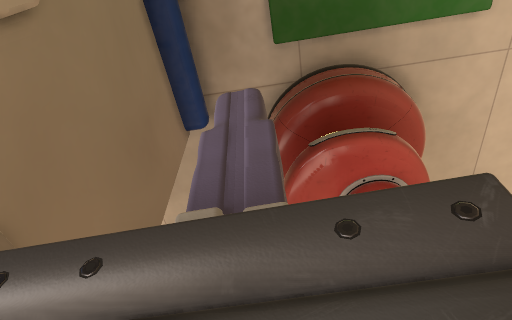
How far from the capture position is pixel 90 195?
486mm

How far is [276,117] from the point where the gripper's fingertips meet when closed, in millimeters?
800

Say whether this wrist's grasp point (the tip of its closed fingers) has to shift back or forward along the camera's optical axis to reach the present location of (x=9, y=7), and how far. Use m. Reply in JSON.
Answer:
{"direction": "forward", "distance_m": 0.203}

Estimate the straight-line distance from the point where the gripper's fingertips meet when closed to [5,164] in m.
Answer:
0.33

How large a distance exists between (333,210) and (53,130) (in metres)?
0.46

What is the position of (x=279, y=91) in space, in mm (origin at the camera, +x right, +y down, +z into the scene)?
(73, -213, 1015)

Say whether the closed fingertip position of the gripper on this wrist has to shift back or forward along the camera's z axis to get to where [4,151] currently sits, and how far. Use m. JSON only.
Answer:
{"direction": "forward", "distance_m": 0.196}

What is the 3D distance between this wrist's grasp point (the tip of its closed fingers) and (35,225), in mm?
348

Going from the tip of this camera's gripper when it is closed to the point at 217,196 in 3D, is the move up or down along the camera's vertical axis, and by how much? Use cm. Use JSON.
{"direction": "down", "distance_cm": 3.4}

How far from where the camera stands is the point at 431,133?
43.53 inches

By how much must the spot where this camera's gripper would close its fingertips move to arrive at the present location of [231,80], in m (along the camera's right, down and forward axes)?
(-0.068, -0.219, 0.843)

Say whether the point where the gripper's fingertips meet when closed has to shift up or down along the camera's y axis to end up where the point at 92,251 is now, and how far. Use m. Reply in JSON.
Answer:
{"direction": "down", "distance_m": 0.042}

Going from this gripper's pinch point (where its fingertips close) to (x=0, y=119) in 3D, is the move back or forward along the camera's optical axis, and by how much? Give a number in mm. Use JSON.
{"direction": "forward", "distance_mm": 196}

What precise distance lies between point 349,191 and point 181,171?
682mm

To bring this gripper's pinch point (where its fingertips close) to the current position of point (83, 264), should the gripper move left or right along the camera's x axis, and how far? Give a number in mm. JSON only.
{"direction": "left", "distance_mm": 29}

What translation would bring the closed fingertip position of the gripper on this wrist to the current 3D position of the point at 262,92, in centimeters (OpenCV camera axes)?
(2.6, -18.7, 86.6)

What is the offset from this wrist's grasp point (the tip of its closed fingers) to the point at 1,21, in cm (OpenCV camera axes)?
(-27.8, -13.2, 21.4)

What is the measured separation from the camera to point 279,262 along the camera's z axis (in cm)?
5.7

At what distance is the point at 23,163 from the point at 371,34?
88.0cm

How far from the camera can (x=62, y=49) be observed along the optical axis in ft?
1.53
